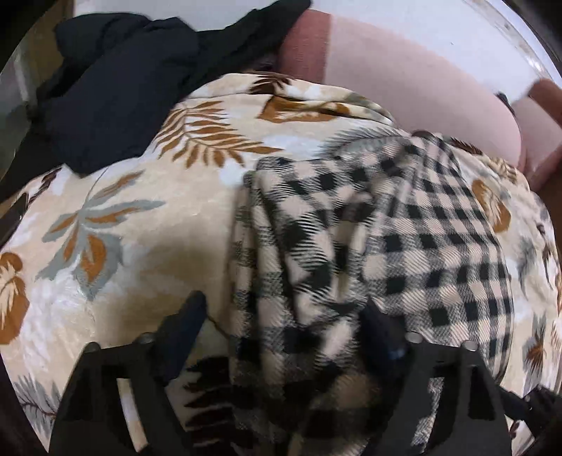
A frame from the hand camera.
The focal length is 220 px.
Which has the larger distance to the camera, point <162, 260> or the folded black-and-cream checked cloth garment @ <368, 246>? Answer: point <162, 260>
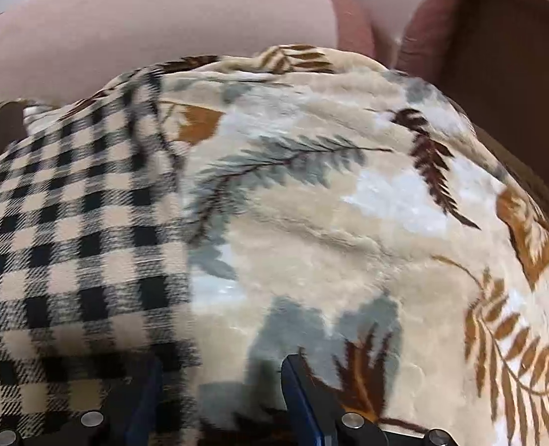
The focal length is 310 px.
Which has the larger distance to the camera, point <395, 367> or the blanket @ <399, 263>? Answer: the blanket @ <399, 263>
